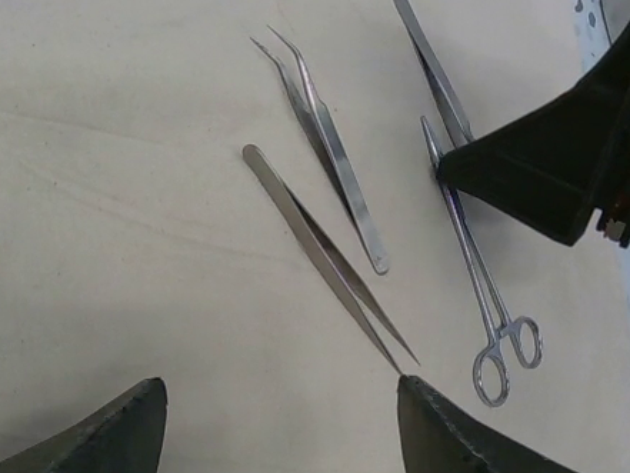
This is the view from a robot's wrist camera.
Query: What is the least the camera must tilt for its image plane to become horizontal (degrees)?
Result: 41°
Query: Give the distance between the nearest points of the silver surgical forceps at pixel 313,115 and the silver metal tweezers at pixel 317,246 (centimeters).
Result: 1.4cm
